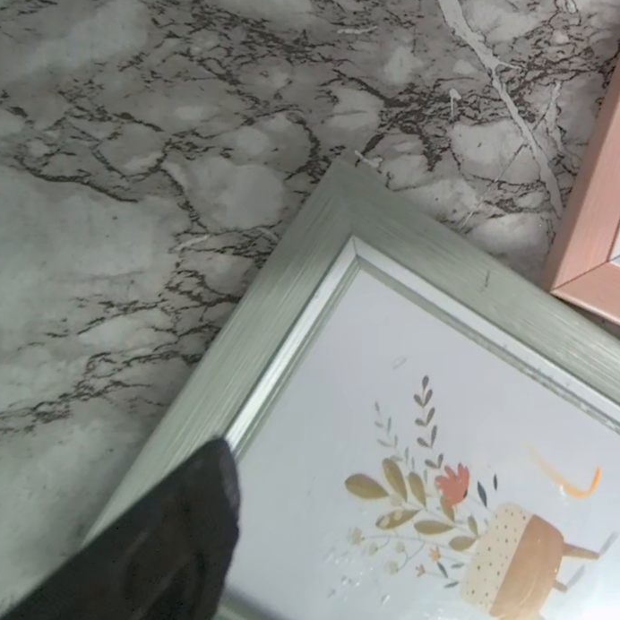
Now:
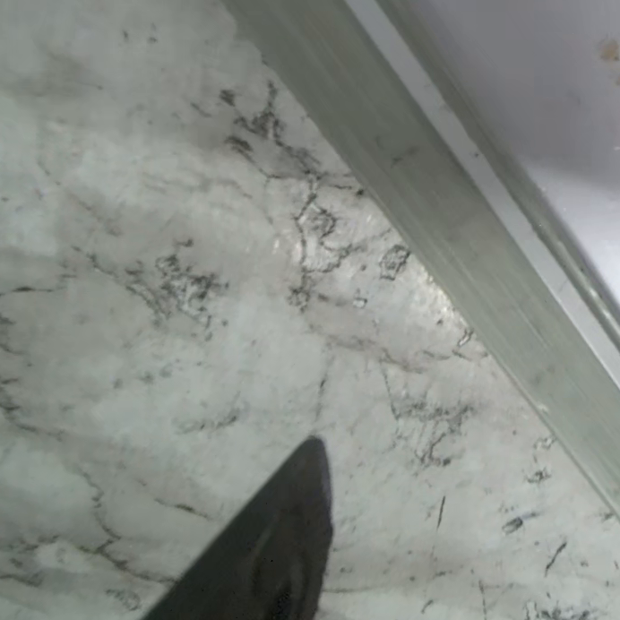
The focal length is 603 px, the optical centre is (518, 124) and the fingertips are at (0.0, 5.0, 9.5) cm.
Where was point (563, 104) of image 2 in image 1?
[339, 587]
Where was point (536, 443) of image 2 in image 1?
out of view
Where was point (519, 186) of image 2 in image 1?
out of view
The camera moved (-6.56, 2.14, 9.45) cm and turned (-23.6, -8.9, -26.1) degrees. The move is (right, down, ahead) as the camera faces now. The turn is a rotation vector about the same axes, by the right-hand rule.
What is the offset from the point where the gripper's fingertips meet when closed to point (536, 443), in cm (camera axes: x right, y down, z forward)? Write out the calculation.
Match in image 1: out of view, so can't triangulate
Estimated depth ≈ 16.0 cm
Right of the camera ≈ 0.5 cm
Down from the camera ≈ 7.9 cm
From the fingertips = (right, down, depth) - fingertips = (0.5, 7.9, 16.0) - (0.0, 5.0, 9.5) = (0.5, 2.9, 6.5) cm
Between the fingers? no
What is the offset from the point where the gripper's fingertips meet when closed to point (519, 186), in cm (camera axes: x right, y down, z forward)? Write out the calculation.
Match in image 1: out of view, so can't triangulate
Estimated depth ≈ 13.7 cm
Right of the camera = (x - centre x) · depth / focal length = (519 - 518) · 13.7 / 603 = 0.0 cm
Down from the camera = (y - centre y) · depth / focal length = (186 - 124) · 13.7 / 603 = 1.4 cm
From the fingertips = (right, down, depth) - fingertips = (0.0, 1.4, 13.7) - (0.0, 5.0, 9.5) = (0.0, -3.6, 4.2) cm
Between the fingers? no
